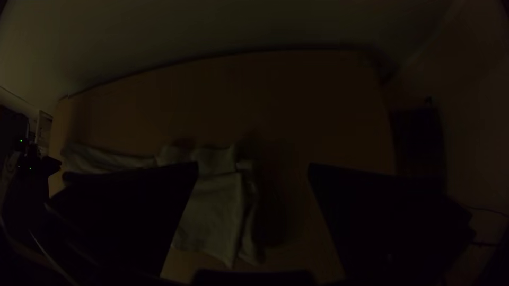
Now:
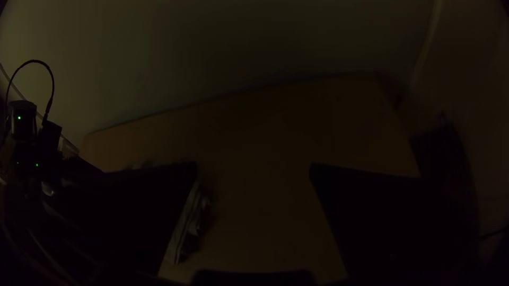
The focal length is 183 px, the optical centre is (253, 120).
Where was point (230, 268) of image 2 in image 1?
[193, 250]
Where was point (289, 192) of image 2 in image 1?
[250, 182]
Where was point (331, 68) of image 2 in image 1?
[318, 33]
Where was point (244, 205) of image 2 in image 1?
[203, 191]
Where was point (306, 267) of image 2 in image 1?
[264, 257]
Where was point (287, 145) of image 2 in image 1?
[252, 126]
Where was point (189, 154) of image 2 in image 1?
[147, 128]
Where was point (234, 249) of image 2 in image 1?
[195, 233]
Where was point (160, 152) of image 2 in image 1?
[120, 123]
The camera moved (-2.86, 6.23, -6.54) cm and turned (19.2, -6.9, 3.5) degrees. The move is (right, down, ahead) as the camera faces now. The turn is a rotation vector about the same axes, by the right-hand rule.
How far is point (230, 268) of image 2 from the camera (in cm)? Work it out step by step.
Match in image 1: (193, 250)
Lens distortion: too large to triangulate
Estimated depth ≈ 24.7 cm
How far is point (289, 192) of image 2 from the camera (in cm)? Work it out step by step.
Match in image 1: (250, 182)
Lens distortion: too large to triangulate
Estimated depth ≈ 30.7 cm
